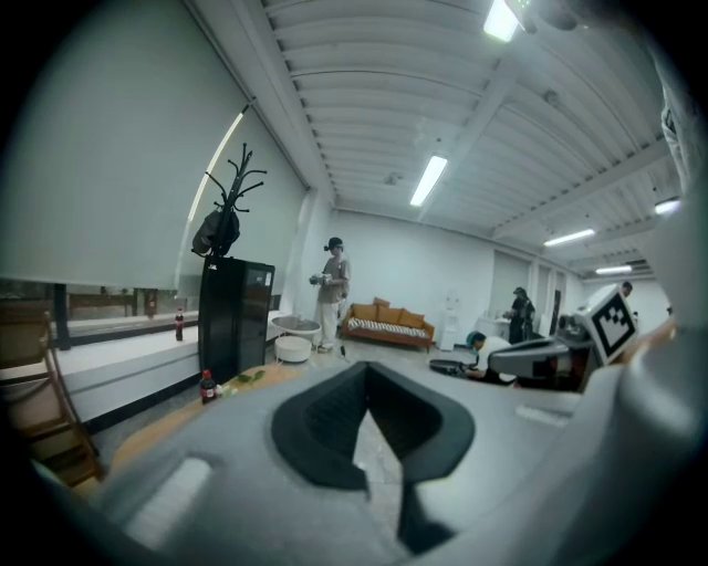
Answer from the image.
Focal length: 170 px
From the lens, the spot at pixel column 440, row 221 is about 3463 millimeters away.
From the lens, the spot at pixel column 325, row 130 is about 1730 millimeters away.
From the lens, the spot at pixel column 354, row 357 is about 2222 millimeters away.
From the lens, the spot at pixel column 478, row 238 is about 3528 millimeters away.
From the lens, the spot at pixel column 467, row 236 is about 3543 millimeters away.
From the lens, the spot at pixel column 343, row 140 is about 1882 millimeters away.
